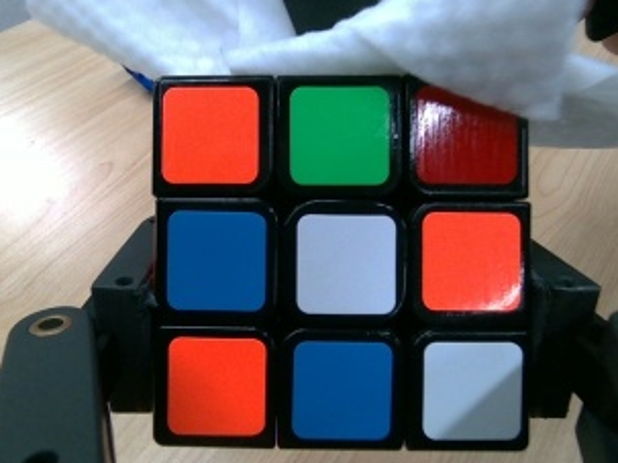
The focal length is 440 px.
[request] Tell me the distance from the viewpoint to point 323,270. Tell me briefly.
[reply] The z-distance from the camera to point 323,270 is 2.9 inches.
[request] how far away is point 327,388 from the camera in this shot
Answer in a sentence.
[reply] The estimated depth of point 327,388 from the camera is 2.9 inches.
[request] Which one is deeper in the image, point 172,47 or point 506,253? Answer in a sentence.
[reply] Comparing point 172,47 and point 506,253, the more distant object is point 172,47.
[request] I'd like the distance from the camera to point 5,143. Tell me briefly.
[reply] The camera sees point 5,143 at a depth of 11.2 inches.
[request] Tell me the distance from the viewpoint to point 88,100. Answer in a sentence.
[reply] From the viewpoint of this photo, point 88,100 is 12.5 inches away.
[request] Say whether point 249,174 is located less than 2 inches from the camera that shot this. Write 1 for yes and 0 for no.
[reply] 0
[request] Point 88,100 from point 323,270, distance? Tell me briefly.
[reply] Between point 88,100 and point 323,270, the distance is 12.3 inches.
